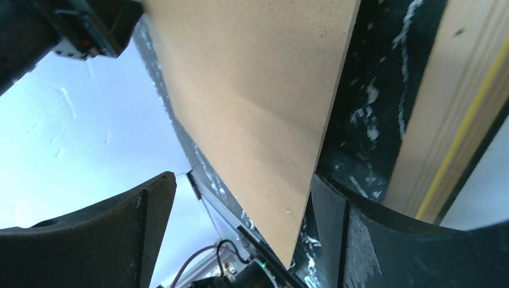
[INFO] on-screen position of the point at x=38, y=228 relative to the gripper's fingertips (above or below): below
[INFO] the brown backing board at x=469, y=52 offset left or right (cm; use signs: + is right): 7.0
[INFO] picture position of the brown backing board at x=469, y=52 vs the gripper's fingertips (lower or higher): higher
